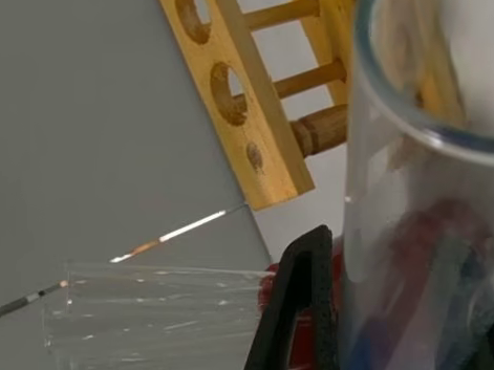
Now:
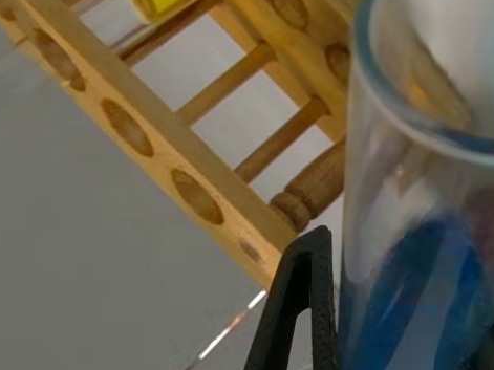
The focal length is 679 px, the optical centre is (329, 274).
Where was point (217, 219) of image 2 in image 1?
[236, 120]
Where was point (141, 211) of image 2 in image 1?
[116, 104]
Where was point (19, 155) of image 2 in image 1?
[21, 4]
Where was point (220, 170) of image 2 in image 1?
[263, 78]
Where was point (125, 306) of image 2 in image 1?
[68, 184]
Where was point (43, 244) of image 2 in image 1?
[12, 96]
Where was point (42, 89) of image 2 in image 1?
out of view
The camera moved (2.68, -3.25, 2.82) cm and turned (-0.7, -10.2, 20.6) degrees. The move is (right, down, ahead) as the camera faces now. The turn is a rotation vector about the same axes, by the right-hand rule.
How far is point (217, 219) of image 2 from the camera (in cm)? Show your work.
Match in image 1: (236, 120)
Lens distortion: small
With the camera's turn undone = (236, 120) rotated by (0.7, 10.2, -20.6) degrees = (306, 135)
Shift in x = 306 - 217 = 89 px
Pixels from centre = 306 - 329 = -23 px
Depth = (focal length × move right - pixels from centre × move ahead) / shift = (679 × 2.68 - (-23) × 2.82) / 89 = (1819.72 - (-64.86)) / 89 = 1884.58 / 89 = 21.2 cm
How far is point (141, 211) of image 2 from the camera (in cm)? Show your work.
Match in image 1: (116, 104)
Lens distortion: small
With the camera's turn undone = (116, 104) rotated by (0.7, 10.2, -20.6) degrees = (195, 164)
Shift in x = 195 - 141 = 54 px
Pixels from centre = 195 - 329 = -134 px
Depth = (focal length × move right - pixels from centre × move ahead) / shift = (679 × 2.68 - (-134) × 2.82) / 54 = (1819.72 - (-377.88)) / 54 = 2197.6 / 54 = 40.7 cm
